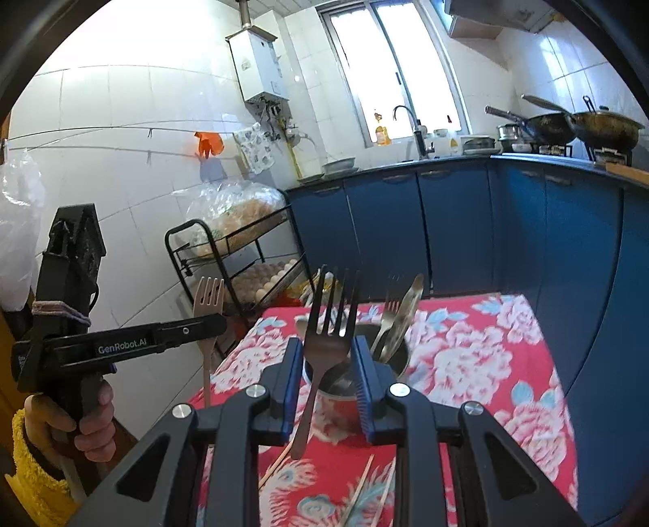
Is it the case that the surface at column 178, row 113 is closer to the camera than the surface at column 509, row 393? Nope
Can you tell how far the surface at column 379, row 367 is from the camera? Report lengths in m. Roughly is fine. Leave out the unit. 0.10
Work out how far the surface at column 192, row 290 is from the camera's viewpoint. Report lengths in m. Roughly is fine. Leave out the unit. 0.79
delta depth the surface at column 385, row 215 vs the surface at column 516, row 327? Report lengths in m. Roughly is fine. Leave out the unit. 0.93
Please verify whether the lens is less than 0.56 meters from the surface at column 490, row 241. Nope
